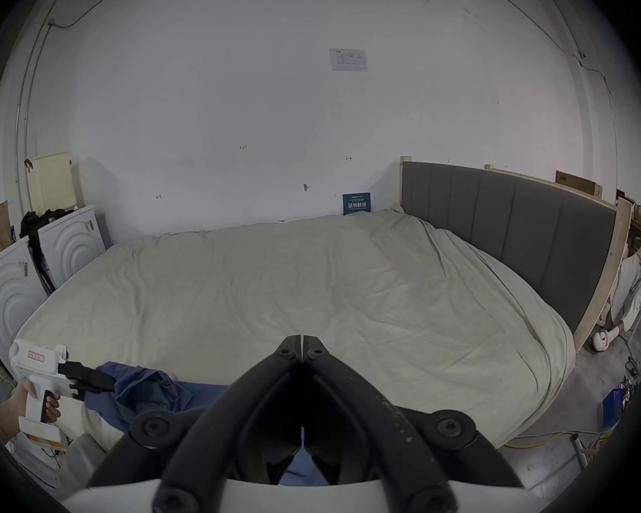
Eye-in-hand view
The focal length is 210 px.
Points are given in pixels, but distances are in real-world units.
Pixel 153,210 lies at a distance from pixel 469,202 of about 1731 mm.
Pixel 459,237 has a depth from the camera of 664 mm.
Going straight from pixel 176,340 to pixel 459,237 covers 908 mm.
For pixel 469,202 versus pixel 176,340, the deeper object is pixel 469,202.
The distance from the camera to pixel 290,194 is 1208 mm.
